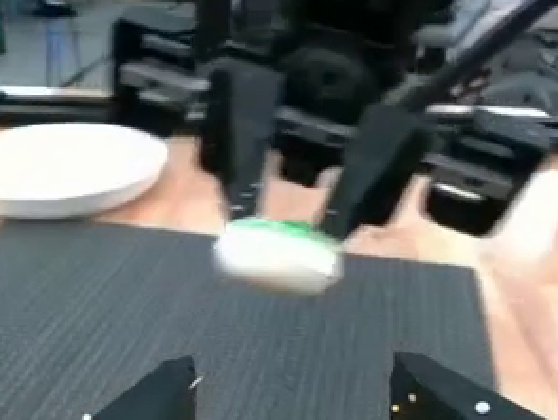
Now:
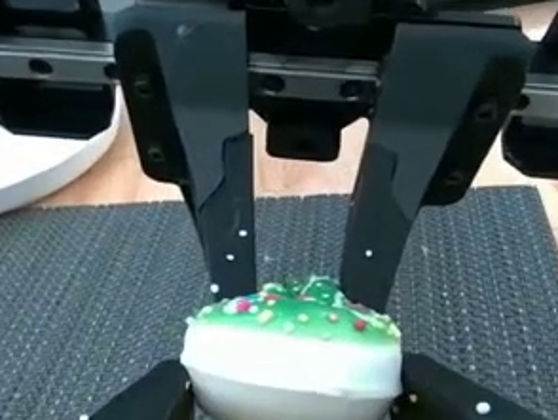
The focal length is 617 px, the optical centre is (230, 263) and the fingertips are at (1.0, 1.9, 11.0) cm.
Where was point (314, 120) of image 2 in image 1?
[307, 159]
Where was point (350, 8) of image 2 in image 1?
[342, 89]
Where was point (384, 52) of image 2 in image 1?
[355, 120]
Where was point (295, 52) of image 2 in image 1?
[306, 109]
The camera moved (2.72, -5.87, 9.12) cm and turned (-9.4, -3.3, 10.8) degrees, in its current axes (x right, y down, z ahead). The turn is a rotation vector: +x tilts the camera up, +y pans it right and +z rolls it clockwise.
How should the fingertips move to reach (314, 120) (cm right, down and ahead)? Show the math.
In image 1: (307, 159)
Lens distortion: small
Corrected for the turn = (307, 159) rotated by (9.4, 3.3, -10.8) degrees = (316, 33)
Parallax in y = 33 − 120 = -87 px
Pixels from centre = 33 − 263 = -230 px
Depth = (focal length × move down − pixels from centre × move ahead) ÷ parallax = (617 × (-5.87) − (-230) × 9.12) ÷ (-87) = (-3621.79 − (-2097.6)) ÷ (-87) = -1524.19 ÷ (-87) = 17.5 cm
Right of the camera = (x − centre x) × depth ÷ focal length = (314 − 230) × 17.5 ÷ 617 = 2.4 cm
Down from the camera = (y − centre y) × depth ÷ focal length = (120 − 263) × 17.5 ÷ 617 = -4.1 cm
Offset = (right, down, depth) − fingertips = (2.4, -4.1, 17.5) − (1.0, 1.9, 11.0) = (1.4, -6.0, 6.5) cm
Between the fingers? no
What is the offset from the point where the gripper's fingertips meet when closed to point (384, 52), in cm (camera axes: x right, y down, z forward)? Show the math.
In image 1: (355, 120)
Lens distortion: small
Corrected for the turn = (355, 120) rotated by (9.4, 3.3, -10.8) degrees = (359, -20)
Parallax in y = -20 − 52 = -72 px
Pixels from centre = -20 − 263 = -283 px
Depth = (focal length × move down − pixels from centre × move ahead) ÷ parallax = (617 × (-5.87) − (-283) × 9.12) ÷ (-72) = (-3621.79 − (-2580.96)) ÷ (-72) = -1040.83 ÷ (-72) = 14.5 cm
Right of the camera = (x − centre x) × depth ÷ focal length = (384 − 230) × 14.5 ÷ 617 = 3.6 cm
Down from the camera = (y − centre y) × depth ÷ focal length = (52 − 263) × 14.5 ÷ 617 = -5.0 cm
Offset = (right, down, depth) − fingertips = (3.6, -5.0, 14.5) − (1.0, 1.9, 11.0) = (2.6, -6.9, 3.5) cm
Between the fingers? no
